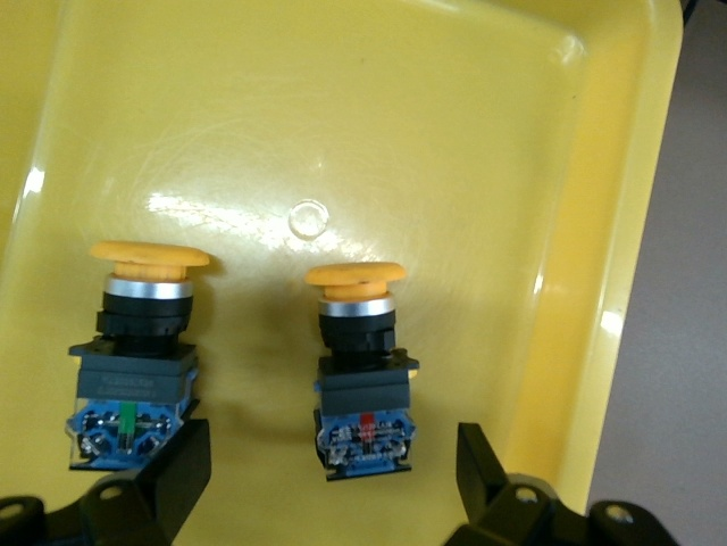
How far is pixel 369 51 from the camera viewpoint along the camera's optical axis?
18.6 cm

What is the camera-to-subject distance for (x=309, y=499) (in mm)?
185

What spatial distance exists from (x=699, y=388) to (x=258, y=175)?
0.771ft

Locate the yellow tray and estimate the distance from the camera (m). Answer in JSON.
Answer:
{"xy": [341, 114], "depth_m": 0.184}

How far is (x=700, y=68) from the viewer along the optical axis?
0.708ft

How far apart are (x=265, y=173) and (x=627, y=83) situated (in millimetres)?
154

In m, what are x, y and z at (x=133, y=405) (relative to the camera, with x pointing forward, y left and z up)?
(0.146, 0.078, -0.044)

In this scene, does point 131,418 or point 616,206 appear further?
point 616,206

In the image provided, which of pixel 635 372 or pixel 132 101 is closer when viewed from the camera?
pixel 132 101

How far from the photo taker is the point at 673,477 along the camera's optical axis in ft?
0.707

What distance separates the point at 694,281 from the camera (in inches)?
8.53

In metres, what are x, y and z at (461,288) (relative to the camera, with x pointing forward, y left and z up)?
(0.194, -0.042, -0.006)

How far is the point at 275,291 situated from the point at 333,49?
4.10 inches

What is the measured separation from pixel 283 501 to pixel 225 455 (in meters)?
0.031

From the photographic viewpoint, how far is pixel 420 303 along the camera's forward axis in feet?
0.628

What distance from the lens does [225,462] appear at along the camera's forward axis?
0.587ft

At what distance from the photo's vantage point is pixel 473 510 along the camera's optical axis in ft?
0.413
